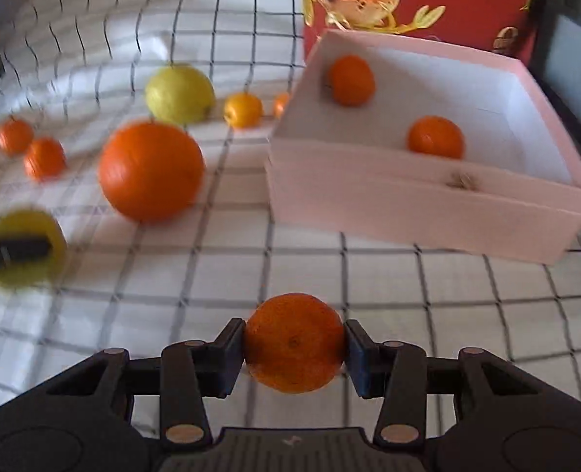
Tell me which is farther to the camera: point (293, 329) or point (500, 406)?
point (293, 329)

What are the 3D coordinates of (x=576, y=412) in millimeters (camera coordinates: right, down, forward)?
(58, 35, 50)

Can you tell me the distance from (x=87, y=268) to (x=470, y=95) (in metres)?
0.37

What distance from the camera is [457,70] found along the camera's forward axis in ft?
0.98

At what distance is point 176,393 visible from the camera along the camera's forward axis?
0.226 ft

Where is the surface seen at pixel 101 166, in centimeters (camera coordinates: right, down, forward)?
(-12.7, -4.7, 21.9)

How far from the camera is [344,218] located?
0.22 m

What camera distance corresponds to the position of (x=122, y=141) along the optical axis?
0.21m

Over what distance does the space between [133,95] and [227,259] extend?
287 mm

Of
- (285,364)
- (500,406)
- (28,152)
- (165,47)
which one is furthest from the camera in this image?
(165,47)

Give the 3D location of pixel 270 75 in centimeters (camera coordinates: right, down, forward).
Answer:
(-2.3, -18.5, 39.1)

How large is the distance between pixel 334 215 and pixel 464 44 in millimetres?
228

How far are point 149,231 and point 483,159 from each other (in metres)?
0.27

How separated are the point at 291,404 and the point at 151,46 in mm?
397

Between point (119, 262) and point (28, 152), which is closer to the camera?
point (119, 262)

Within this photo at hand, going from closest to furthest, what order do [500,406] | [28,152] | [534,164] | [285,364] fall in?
[500,406] < [285,364] < [534,164] < [28,152]

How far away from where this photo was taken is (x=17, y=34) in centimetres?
36.3

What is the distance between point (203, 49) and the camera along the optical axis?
37.2 centimetres

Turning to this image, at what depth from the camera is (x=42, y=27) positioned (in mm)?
358

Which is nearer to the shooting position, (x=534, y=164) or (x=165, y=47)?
(x=534, y=164)

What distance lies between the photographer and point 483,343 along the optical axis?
0.18 meters

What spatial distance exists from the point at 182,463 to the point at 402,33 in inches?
14.24

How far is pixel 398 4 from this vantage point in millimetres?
279
